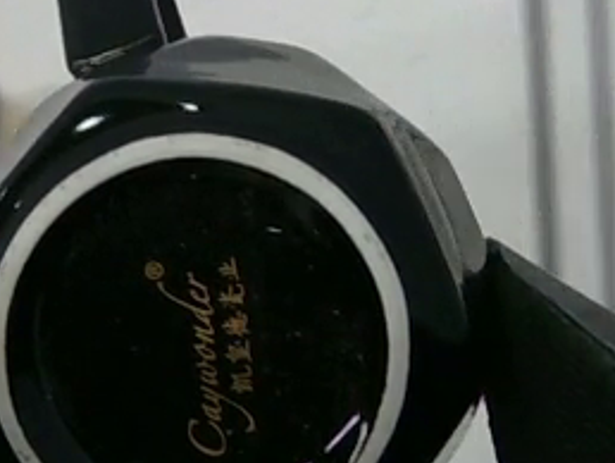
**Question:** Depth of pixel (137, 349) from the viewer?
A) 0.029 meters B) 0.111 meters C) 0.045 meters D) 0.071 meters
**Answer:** B)

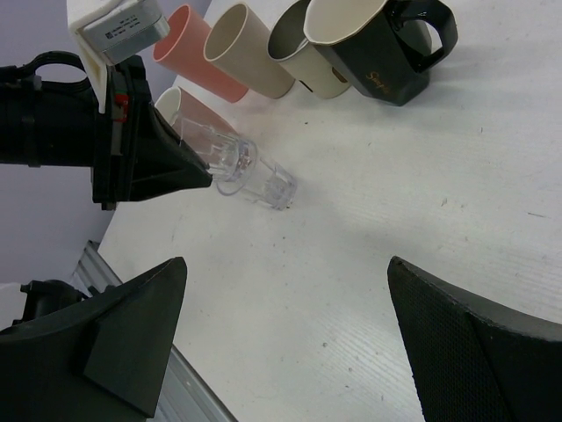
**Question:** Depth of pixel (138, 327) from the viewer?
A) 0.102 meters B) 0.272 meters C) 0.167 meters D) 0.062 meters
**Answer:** A)

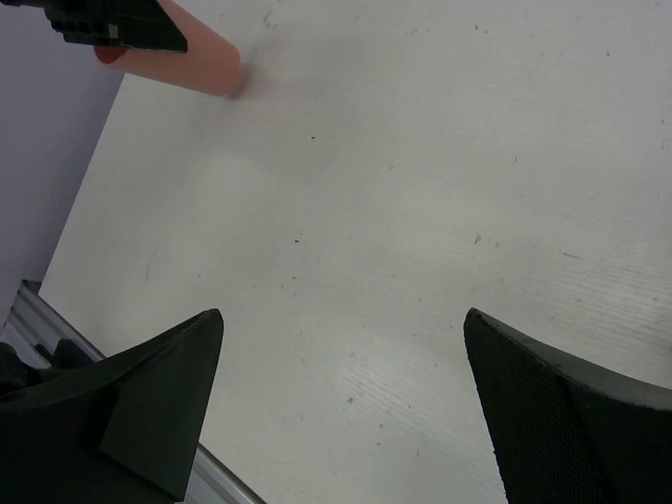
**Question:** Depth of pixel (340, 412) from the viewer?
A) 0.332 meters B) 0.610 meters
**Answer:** A)

